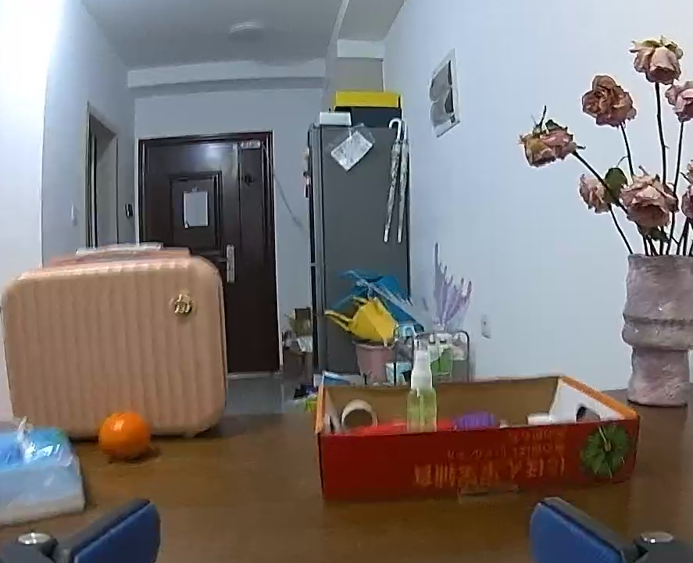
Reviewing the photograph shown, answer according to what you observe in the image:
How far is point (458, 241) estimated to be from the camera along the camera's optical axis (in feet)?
8.376

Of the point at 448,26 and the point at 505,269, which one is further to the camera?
the point at 448,26

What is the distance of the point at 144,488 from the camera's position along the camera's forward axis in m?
0.560

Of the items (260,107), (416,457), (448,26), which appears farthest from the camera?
(260,107)

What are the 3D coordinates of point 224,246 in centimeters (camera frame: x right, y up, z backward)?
(-105.2, 31.6, -500.5)

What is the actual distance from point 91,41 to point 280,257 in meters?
2.443

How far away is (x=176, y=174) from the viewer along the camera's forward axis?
194.03 inches

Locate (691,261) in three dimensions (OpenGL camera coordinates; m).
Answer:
(0.532, 0.047, -0.796)

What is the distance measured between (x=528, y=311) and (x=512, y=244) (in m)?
0.267

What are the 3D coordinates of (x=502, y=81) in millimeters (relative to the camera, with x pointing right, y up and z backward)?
(554, 731, -1972)

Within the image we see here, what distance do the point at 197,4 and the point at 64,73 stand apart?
1047 millimetres

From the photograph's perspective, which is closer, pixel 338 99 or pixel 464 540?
pixel 464 540

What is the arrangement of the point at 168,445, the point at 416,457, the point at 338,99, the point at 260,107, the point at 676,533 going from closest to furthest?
the point at 676,533, the point at 416,457, the point at 168,445, the point at 338,99, the point at 260,107

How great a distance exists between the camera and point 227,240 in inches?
197.23

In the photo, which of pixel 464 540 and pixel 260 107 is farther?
pixel 260 107

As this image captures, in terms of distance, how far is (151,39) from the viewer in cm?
398.5

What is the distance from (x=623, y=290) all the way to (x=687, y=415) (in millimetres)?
591

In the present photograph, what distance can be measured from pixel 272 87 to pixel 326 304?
2.510 metres

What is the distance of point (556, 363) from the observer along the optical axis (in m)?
1.651

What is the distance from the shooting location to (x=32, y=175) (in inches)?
104.47

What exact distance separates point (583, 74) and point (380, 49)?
2808 mm

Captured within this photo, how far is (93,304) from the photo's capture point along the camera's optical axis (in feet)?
2.309

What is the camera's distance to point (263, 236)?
5.057m
